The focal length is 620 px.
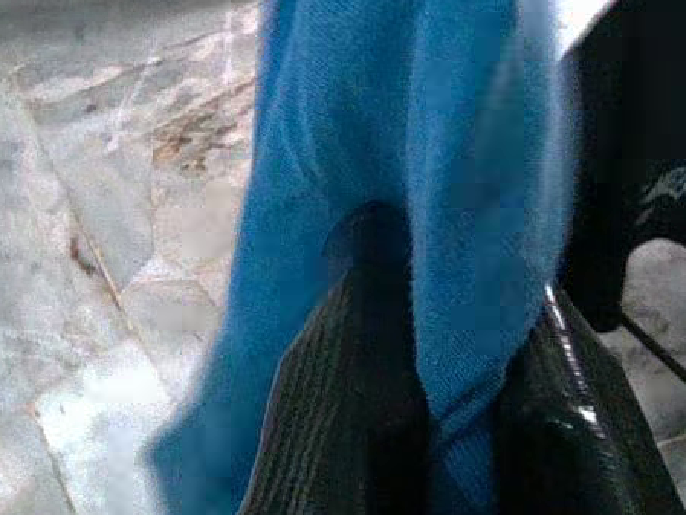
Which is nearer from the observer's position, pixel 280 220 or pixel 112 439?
pixel 280 220

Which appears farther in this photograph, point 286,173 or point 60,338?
point 60,338

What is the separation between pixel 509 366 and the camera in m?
0.061

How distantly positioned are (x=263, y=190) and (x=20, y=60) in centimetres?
131.3

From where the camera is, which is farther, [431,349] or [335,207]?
[335,207]

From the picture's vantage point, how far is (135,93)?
1195 mm

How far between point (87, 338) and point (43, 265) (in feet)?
0.482

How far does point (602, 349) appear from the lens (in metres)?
0.064

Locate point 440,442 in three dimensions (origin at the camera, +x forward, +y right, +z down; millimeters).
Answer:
(61, 10, 18)

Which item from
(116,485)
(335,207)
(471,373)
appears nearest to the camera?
(471,373)

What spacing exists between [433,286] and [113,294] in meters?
0.918

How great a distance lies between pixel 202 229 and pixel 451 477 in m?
0.975

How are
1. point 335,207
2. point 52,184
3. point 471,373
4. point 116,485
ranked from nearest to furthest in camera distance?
1. point 471,373
2. point 335,207
3. point 116,485
4. point 52,184

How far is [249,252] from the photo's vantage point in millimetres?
117

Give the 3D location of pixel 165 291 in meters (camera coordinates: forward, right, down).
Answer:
(0.926, -0.258, 0.048)

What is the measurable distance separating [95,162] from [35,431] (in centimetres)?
46.9

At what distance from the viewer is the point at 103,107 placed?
1157mm

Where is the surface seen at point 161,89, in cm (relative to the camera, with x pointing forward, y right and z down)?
(121.1, -35.3, -32.8)

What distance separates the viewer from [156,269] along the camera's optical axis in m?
0.948

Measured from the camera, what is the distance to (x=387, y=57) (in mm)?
75

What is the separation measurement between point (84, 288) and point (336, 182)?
2.952ft

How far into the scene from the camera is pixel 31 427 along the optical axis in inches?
31.08

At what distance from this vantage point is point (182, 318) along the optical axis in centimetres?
90.4
